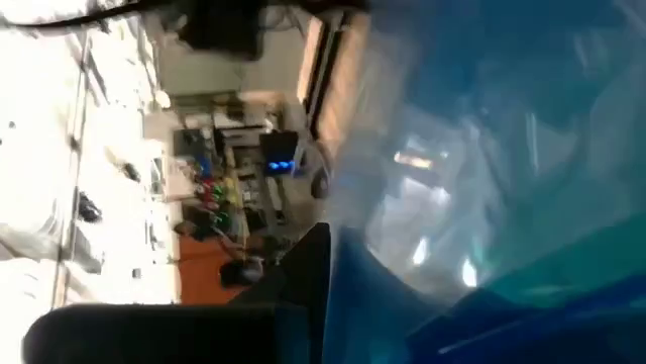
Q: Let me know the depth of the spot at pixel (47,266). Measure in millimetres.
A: Roughly 2773 millimetres from the viewpoint.
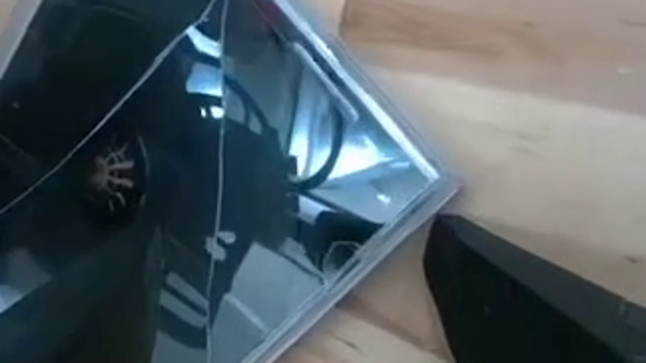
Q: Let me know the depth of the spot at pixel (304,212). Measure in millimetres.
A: Roughly 118 millimetres from the viewpoint.
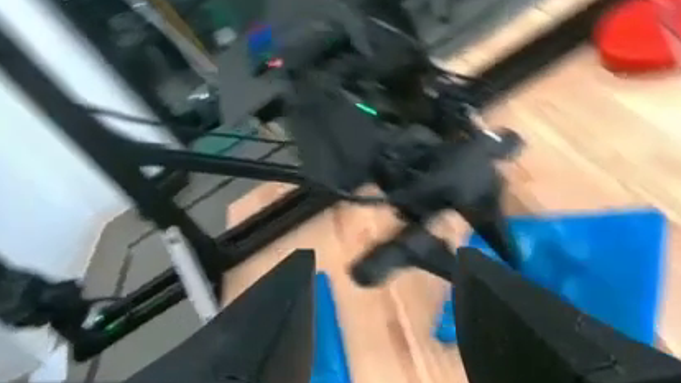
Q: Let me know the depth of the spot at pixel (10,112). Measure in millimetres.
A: Roughly 3137 millimetres from the viewpoint.
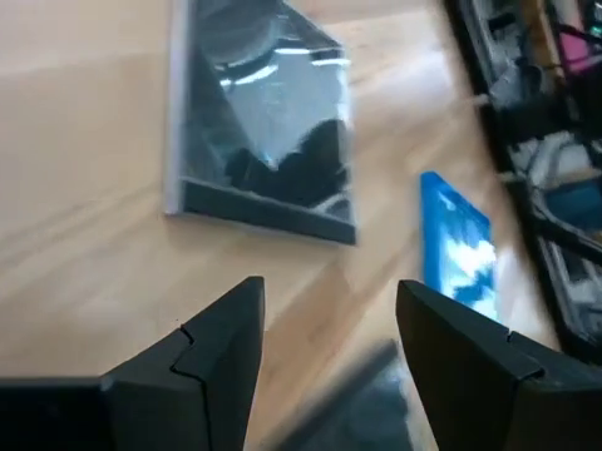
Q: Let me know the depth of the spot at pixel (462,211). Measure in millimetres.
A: Roughly 390 millimetres from the viewpoint.
